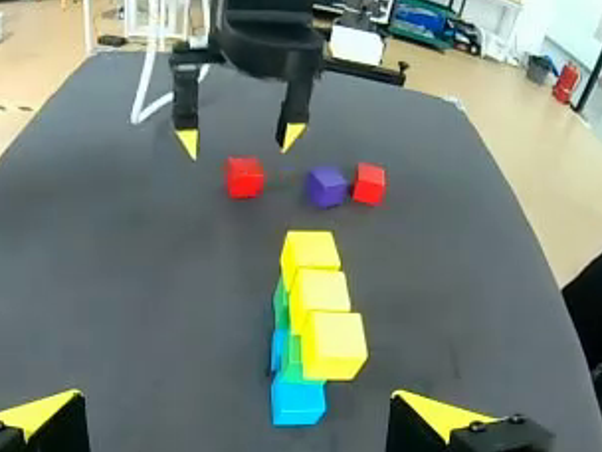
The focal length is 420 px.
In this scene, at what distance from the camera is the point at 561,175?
7.762ft

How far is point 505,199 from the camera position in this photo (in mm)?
531

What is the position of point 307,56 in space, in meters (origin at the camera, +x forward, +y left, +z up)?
(0.266, -0.007, 0.114)

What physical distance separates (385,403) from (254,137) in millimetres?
350

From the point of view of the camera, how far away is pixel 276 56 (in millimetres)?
260

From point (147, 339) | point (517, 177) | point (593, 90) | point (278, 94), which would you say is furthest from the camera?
point (593, 90)

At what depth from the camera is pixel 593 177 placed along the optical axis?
2499 millimetres

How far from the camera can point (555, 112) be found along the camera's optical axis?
10.680ft

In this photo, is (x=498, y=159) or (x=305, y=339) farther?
(x=498, y=159)

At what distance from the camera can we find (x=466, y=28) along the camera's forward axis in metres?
3.662

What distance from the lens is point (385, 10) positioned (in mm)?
3231

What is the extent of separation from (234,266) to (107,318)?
0.386 feet

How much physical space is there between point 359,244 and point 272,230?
0.284ft

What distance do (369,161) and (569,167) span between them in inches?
105.76

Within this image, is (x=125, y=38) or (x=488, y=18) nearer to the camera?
(x=125, y=38)

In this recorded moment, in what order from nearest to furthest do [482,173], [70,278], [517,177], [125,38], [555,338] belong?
[70,278]
[555,338]
[482,173]
[517,177]
[125,38]

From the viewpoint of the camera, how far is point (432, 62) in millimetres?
3252

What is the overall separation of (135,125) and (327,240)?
33.6 centimetres

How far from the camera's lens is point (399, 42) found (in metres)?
3.452

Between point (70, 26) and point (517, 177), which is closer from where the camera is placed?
point (517, 177)

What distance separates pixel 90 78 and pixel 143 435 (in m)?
0.548

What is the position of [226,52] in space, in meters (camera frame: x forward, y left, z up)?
(0.278, 0.050, 0.124)

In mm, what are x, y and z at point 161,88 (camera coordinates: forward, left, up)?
(568, 200, 205)
